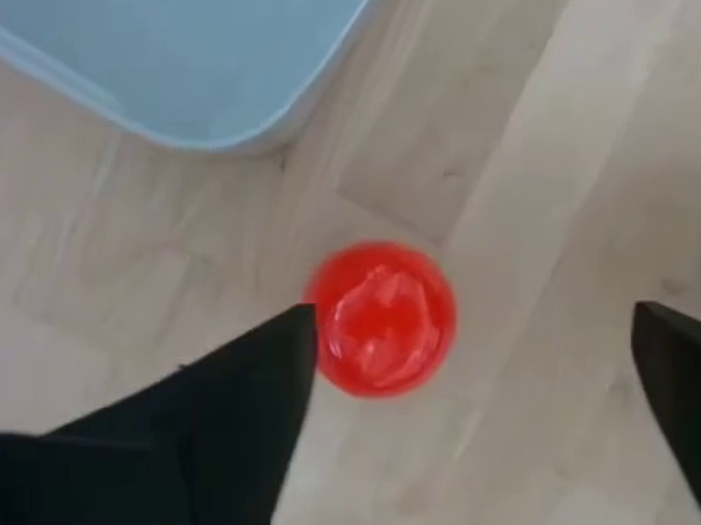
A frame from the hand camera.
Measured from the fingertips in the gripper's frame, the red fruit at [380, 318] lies 24 millimetres to the left, 28 millimetres down and 51 millimetres forward.
